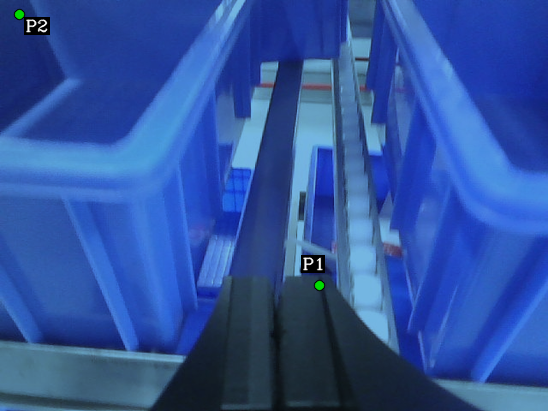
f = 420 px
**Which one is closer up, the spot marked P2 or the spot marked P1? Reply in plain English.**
The spot marked P1 is closer to the camera.

